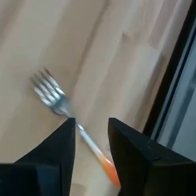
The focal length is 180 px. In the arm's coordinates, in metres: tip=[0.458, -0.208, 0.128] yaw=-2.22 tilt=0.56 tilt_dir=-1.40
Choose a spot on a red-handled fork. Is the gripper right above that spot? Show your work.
Red-handled fork: at (52, 97)
Spot straight below the gripper: (48, 116)
Error right in the picture ≈ 0.004 m
Error up in the picture ≈ 0.023 m
Picture right, in the arm's axes = (cos(yaw), sin(yaw)) = (cos(-2.22), sin(-2.22)) = (-0.605, -0.797)
Picture up, in the arm's axes = (-sin(yaw), cos(yaw)) = (0.797, -0.605)
Move = error right × picture right + error up × picture up = 0.004 × (-0.605, -0.797) + 0.023 × (0.797, -0.605) = (0.016, -0.017) m
Goal = tip + move = (0.458, -0.208) + (0.016, -0.017) = (0.474, -0.225) m
Distance to move = √(0.016² + (-0.017)²) = 0.023 m
Lined up (within 0.02 m)? 0.023 ≥ 0.02, so no
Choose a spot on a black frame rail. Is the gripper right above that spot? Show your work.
Black frame rail: at (178, 76)
Spot straight below the gripper: (48, 116)
Error right in the picture ≈ 0.215 m
Error up in the picture ≈ 0.061 m
Picture right, in the arm's axes = (cos(yaw), sin(yaw)) = (cos(-2.22), sin(-2.22)) = (-0.605, -0.797)
Picture up, in the arm's axes = (-sin(yaw), cos(yaw)) = (0.797, -0.605)
Move = error right × picture right + error up × picture up = 0.215 × (-0.605, -0.797) + 0.061 × (0.797, -0.605) = (-0.081, -0.208) m
Goal = tip + move = (0.458, -0.208) + (-0.081, -0.208) = (0.377, -0.416) m
Distance to move = √((-0.081)² + (-0.208)²) = 0.223 m
Lined up (within 0.02 m)? 0.223 ≥ 0.02, so no
